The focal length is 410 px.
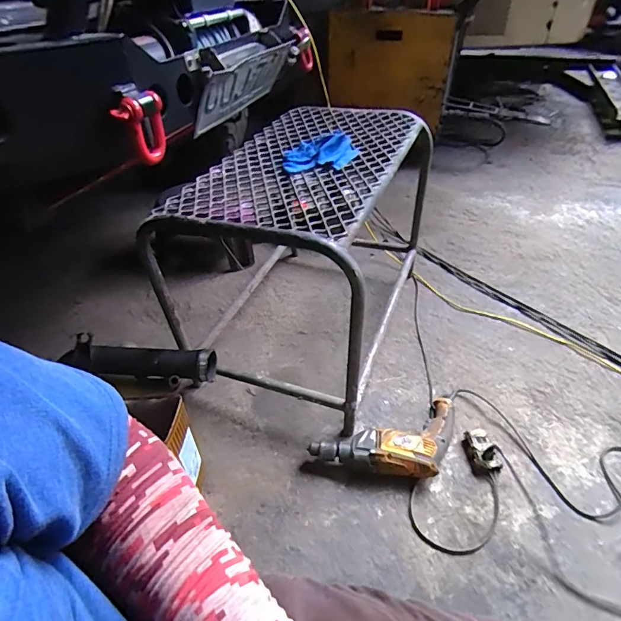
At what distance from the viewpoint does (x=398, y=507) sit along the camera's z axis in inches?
32.46

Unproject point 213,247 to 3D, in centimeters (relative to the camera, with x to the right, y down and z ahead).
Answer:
(-35.1, -22.7, 148.2)

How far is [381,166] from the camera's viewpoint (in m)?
0.87

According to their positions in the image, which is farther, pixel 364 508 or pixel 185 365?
pixel 185 365

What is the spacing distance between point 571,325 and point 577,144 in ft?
5.31

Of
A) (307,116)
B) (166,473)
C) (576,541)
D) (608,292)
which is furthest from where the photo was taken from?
(608,292)

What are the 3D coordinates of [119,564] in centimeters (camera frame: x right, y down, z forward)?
(-12.3, 16.3, 26.5)

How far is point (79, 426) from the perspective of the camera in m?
0.24

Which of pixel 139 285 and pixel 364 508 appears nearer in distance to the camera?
pixel 364 508

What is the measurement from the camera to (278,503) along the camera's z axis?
33.09 inches

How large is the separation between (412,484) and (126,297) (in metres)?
1.06

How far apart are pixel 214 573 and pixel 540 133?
280.7cm

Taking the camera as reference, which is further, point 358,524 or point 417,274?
point 417,274

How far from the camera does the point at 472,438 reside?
906 mm

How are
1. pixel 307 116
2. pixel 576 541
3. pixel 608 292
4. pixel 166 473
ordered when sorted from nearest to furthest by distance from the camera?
pixel 166 473 → pixel 576 541 → pixel 307 116 → pixel 608 292

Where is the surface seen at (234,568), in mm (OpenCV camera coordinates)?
(-50, 169, 270)

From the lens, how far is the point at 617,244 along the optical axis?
152.2 cm

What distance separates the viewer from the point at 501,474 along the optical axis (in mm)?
869

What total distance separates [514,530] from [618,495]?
236 mm

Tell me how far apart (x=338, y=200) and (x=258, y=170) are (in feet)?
0.78

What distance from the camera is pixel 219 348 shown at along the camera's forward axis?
3.900 ft

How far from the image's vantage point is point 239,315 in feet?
4.21

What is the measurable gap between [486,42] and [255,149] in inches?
73.28
